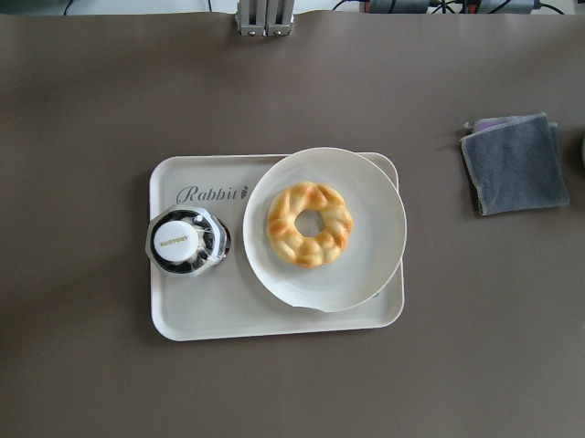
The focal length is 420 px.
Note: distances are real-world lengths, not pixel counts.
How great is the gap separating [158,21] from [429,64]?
14.00 inches

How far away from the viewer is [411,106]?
0.561 metres

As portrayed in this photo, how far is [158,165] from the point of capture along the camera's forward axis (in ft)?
1.671

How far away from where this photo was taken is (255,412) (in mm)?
514

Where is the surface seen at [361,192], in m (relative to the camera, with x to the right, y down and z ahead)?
(0.086, -0.033, 0.538)

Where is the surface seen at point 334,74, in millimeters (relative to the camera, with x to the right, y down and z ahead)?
(53, -187, 551)

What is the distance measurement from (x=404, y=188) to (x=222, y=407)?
35.6 centimetres

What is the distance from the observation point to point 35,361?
490 mm

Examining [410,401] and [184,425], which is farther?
[410,401]

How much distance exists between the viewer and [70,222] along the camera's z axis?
0.505m

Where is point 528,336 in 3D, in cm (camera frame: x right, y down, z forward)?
(31.2, 15.8, 55.9)

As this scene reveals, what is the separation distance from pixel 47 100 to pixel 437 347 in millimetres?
574

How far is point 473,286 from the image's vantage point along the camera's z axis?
0.555 metres

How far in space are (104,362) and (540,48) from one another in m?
0.704

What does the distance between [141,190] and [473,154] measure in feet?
1.408

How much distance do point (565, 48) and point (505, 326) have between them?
15.62 inches

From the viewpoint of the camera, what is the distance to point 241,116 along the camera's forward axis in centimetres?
53.5

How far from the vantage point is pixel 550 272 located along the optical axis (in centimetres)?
56.8

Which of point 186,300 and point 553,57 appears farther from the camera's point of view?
point 553,57

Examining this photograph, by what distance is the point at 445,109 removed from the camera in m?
0.566

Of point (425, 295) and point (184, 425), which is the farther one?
point (425, 295)
